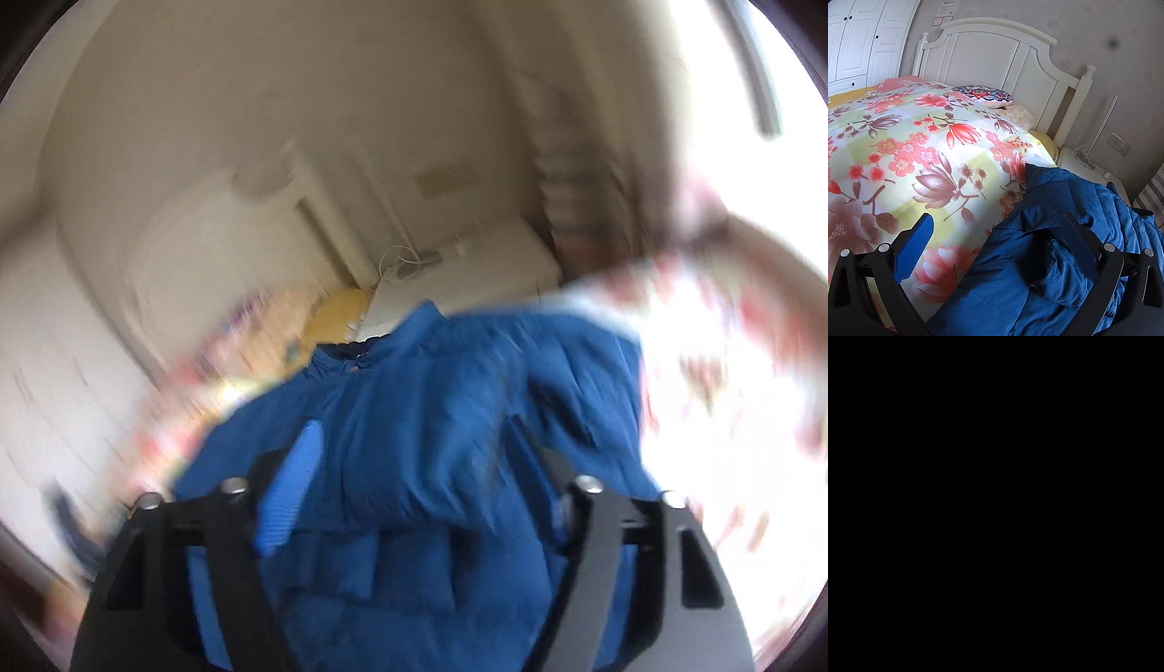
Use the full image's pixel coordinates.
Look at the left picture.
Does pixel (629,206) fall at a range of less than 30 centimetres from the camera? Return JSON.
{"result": false}

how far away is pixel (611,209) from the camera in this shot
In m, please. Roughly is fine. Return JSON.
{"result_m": 0.56}

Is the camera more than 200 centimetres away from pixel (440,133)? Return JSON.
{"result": false}

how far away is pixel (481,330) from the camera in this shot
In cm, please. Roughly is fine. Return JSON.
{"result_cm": 31}

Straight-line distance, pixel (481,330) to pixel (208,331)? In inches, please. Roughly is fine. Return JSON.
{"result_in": 56}

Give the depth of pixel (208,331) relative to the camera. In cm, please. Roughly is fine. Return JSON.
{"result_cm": 130}

